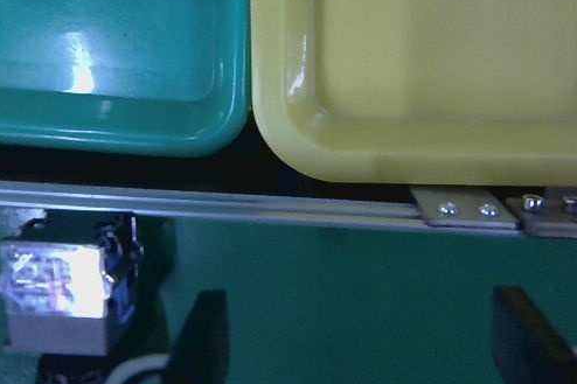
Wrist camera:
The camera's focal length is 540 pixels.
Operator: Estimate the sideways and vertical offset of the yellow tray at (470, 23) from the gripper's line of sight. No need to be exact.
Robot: 0.06 metres right and 0.09 metres up
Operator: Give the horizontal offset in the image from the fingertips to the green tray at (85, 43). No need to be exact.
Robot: 0.12 metres left
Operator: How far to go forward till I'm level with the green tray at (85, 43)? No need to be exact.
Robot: approx. 0.10 metres
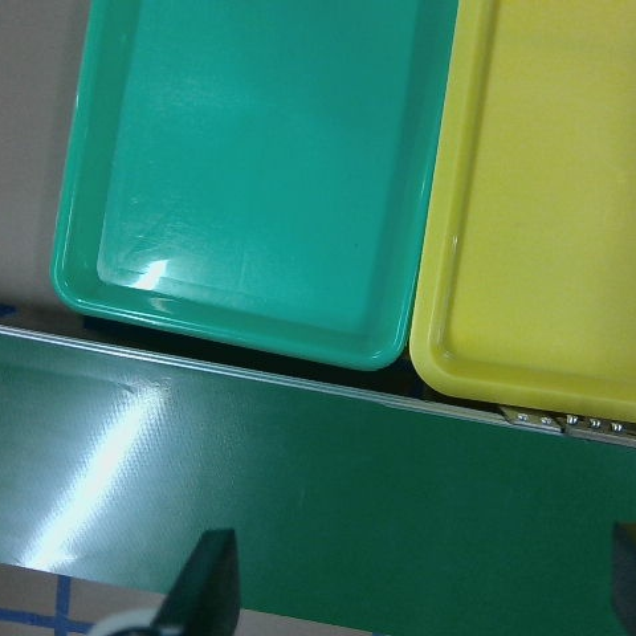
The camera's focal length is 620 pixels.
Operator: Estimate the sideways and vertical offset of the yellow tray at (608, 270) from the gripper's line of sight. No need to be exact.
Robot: 0.15 metres right and 0.06 metres up
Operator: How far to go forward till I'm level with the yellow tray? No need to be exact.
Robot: approx. 0.29 metres
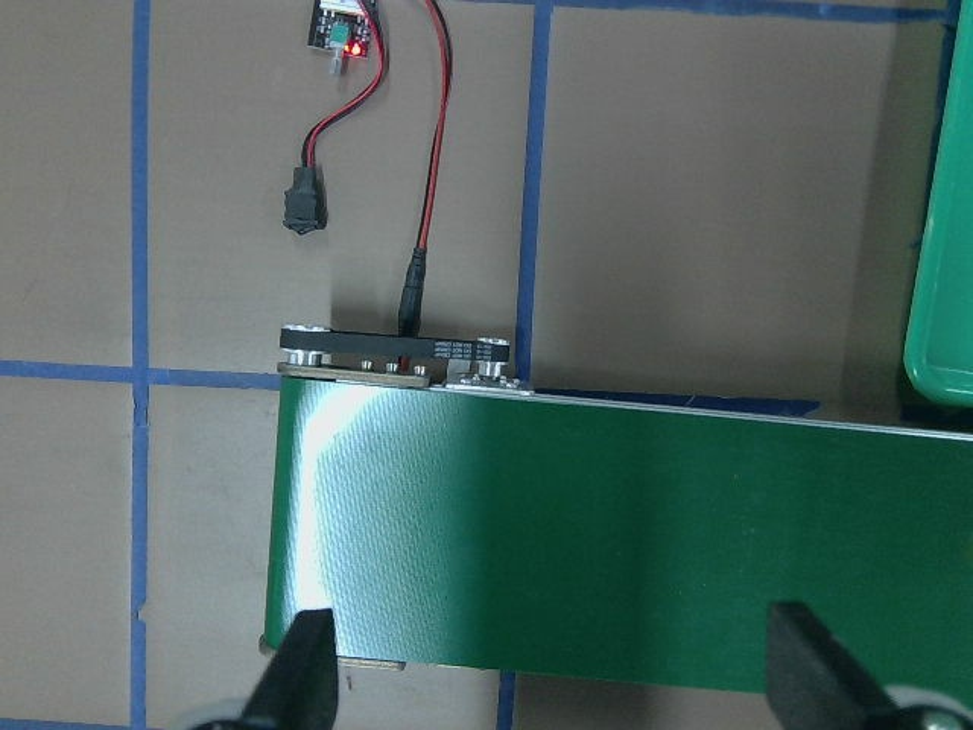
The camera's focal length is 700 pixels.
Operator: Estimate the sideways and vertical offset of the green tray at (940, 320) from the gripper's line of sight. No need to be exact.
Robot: 0.26 metres right and 0.06 metres up
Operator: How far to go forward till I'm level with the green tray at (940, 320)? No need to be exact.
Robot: approx. 0.28 metres
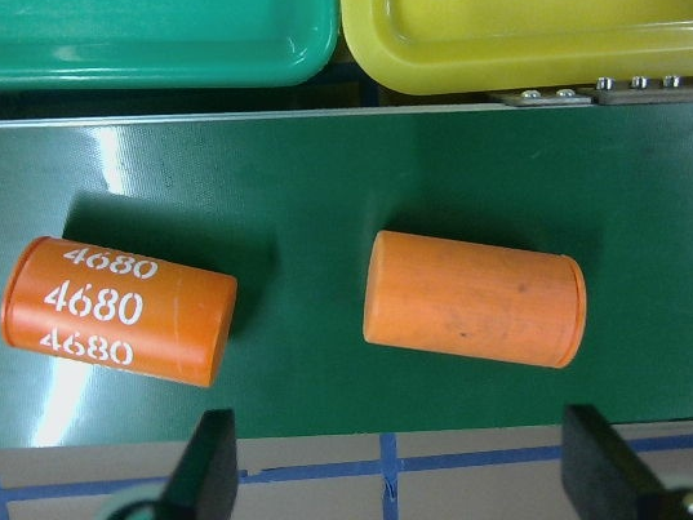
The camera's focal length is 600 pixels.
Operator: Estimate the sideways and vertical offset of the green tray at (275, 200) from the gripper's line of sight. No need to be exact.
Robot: 0.04 metres left and 0.05 metres up
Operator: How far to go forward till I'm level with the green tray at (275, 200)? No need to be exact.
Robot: approx. 0.10 metres
